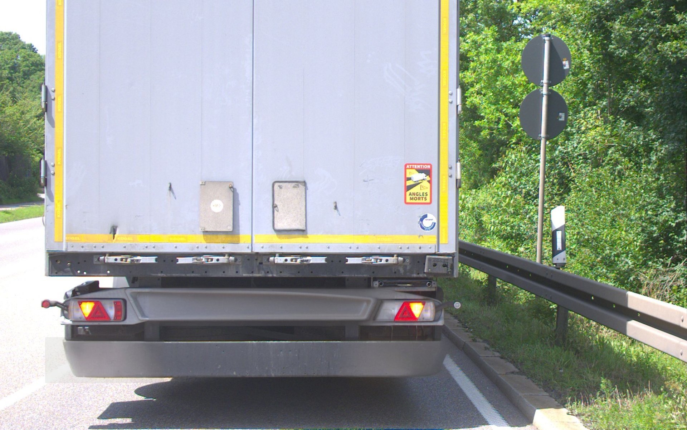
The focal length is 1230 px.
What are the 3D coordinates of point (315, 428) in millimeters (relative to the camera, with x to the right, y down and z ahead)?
(-167, 1378, 7824)

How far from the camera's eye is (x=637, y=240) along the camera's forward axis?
1573 centimetres

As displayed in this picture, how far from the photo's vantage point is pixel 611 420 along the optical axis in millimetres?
7410

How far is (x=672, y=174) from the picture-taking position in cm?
1559

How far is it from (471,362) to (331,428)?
10.9ft

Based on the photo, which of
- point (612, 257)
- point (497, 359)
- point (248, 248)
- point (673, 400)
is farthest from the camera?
point (612, 257)

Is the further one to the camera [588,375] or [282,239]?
[588,375]

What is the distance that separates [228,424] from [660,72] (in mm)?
11676

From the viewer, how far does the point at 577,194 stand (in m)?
21.8

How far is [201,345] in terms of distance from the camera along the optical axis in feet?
27.9

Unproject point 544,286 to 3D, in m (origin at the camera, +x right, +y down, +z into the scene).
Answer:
(1.94, 0.71, 11.70)

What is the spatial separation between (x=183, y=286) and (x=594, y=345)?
3941 millimetres

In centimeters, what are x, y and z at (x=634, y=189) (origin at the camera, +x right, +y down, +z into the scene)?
(435, -32, 1817)

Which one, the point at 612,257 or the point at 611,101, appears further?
the point at 611,101

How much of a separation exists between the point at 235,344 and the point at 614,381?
2902 mm

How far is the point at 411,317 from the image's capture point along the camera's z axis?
7.67m

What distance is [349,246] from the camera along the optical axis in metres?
7.47

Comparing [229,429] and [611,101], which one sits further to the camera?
[611,101]

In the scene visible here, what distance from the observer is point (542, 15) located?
30.4m

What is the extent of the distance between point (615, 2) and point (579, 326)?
6735mm

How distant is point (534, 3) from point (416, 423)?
78.5ft

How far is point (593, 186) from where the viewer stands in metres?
20.0

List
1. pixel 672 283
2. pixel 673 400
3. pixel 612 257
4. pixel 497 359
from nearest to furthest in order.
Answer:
pixel 673 400
pixel 497 359
pixel 672 283
pixel 612 257
